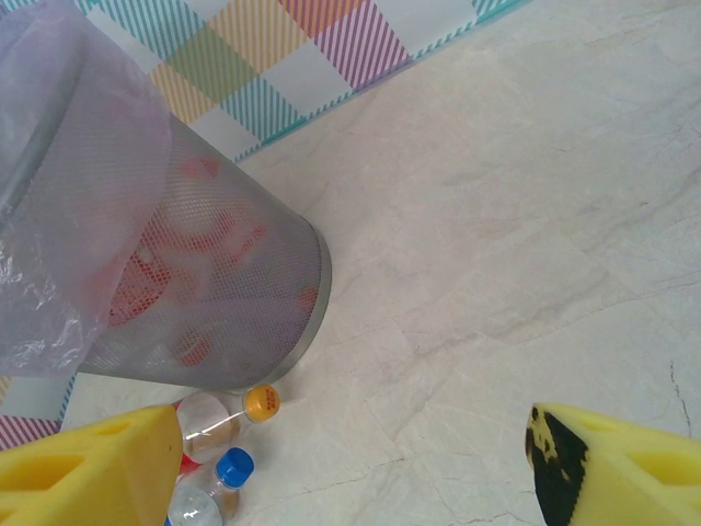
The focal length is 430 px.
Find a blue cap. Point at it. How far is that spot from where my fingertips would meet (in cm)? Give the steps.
Where the fingertips would meet: pixel (352, 426), depth ≈ 9.3 cm
Blue cap: pixel (234, 466), depth ≈ 37.5 cm
Forward = object depth − fingertip depth = 37.5 − 9.3 = 28.2 cm
Right of the fingertips ≈ -9.8 cm
Down from the fingertips ≈ 14.2 cm
Total distance = √(forward² + right² + down²) = √(28.2² + (-9.8)² + 14.2²) = 33.1 cm
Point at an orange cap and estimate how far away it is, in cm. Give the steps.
Pixel: (261, 400)
Opposite edges: (244, 403), (279, 403)
Apparent size = 279 − 244 = 35 px
Real size ≈ 3.2 cm
Distance = focal length × real size ÷ apparent size = 430 × 3.2 ÷ 35 = 39.3 cm
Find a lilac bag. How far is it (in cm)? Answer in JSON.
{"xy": [85, 130], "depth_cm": 25.1}
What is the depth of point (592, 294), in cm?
29.5
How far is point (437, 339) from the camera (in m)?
0.35
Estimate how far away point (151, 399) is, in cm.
56.4
